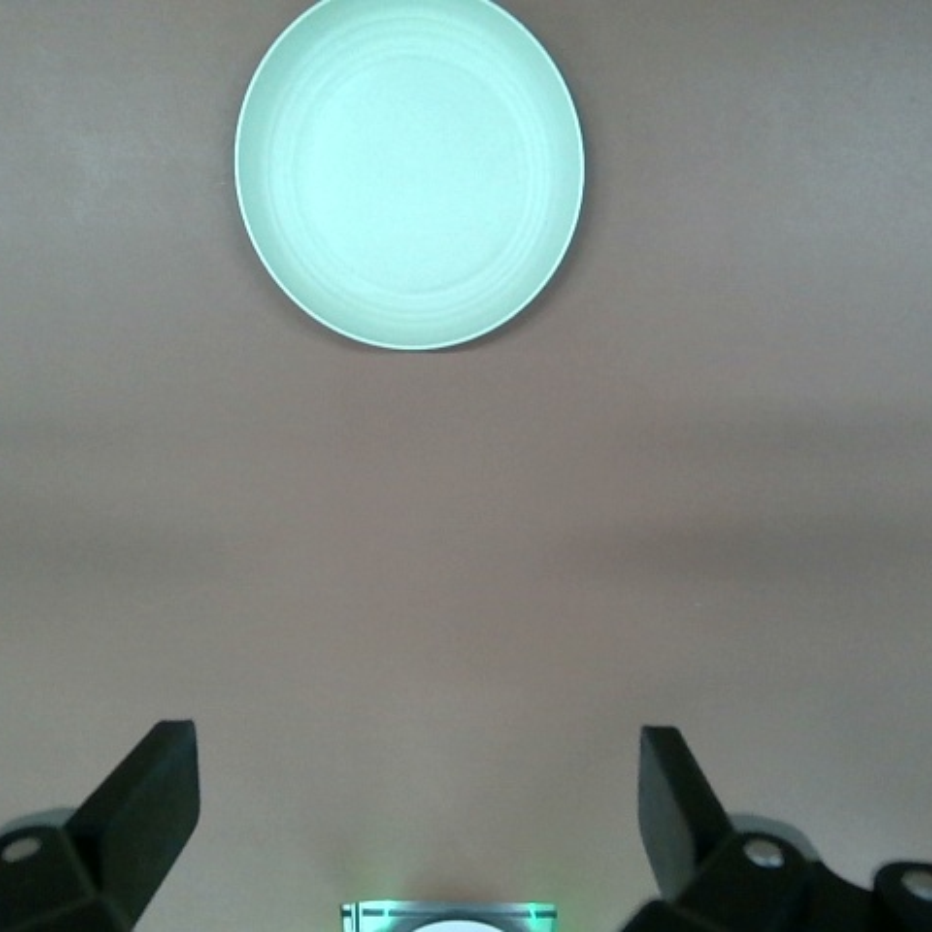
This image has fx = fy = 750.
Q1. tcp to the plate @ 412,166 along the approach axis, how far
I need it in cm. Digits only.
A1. 37.0

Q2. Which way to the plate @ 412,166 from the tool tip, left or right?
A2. left

